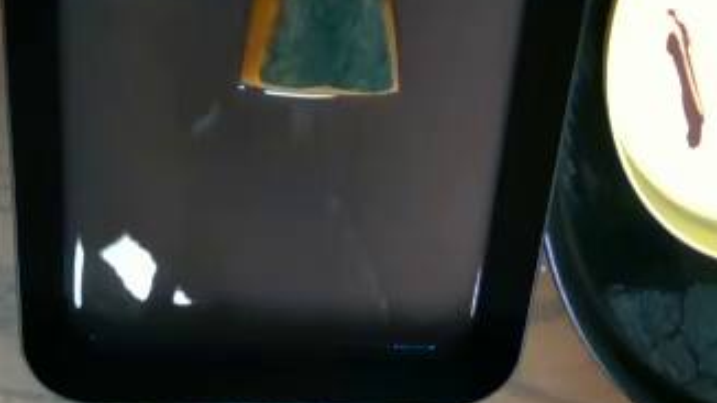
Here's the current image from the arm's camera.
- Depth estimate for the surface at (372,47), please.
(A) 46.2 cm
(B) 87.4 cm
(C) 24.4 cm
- C
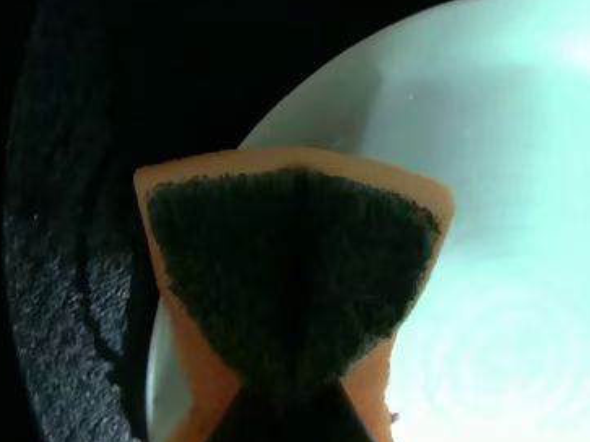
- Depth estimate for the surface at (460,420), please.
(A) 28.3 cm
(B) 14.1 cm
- B
